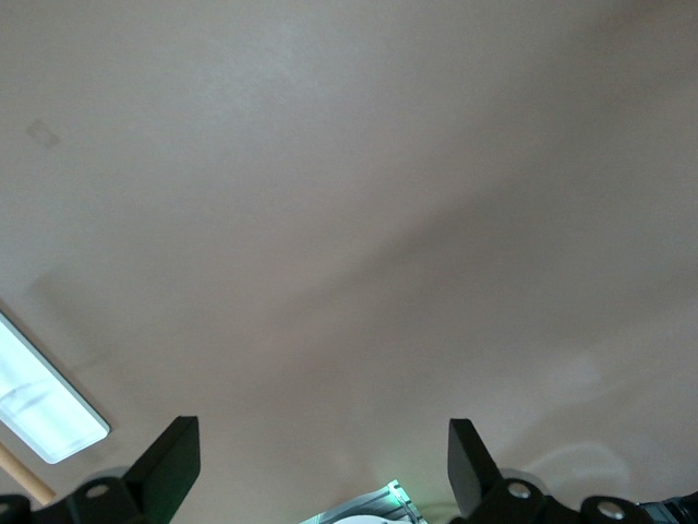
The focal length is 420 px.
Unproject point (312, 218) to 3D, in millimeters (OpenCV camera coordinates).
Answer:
(-47, -56, 500)

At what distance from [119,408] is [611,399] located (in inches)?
27.23

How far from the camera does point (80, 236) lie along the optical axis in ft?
1.632

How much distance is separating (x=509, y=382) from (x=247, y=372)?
1.183 feet

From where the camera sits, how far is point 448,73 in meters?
0.453

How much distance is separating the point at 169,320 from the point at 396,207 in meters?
0.319

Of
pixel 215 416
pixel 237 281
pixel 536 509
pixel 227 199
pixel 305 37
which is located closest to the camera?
pixel 536 509

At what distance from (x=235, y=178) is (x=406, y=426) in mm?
409

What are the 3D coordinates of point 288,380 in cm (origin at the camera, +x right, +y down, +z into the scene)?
(-8.7, 15.4, 57.1)

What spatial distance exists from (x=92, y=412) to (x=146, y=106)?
0.415 metres

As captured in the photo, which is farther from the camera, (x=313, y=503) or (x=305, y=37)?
(x=313, y=503)

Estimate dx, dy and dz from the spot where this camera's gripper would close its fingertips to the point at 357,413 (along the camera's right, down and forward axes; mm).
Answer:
(17, 143, 428)

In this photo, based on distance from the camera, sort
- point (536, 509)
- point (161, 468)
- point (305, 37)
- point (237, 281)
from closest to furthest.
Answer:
point (536, 509) → point (161, 468) → point (305, 37) → point (237, 281)

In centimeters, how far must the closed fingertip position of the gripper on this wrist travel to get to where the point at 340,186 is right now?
36.0

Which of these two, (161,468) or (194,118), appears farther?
(194,118)

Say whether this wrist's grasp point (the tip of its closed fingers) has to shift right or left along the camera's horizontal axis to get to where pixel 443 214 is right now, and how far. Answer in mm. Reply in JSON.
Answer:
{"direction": "right", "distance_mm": 118}

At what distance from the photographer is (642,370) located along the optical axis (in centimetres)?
58.5

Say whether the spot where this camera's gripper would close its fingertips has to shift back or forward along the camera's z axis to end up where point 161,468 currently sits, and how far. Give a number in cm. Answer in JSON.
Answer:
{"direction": "back", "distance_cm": 4.4}

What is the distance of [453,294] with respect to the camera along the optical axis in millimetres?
538

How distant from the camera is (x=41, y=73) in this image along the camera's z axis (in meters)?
0.440

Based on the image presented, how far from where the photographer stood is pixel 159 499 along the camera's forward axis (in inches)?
4.71

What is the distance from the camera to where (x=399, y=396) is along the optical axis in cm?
58.6

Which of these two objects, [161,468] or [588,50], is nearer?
[161,468]

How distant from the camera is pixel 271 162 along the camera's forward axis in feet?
1.566

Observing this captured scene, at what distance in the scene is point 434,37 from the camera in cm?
44.1

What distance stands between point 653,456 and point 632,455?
0.034 metres

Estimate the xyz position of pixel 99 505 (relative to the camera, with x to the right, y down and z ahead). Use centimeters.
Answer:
(-5.9, 5.6, 9.7)
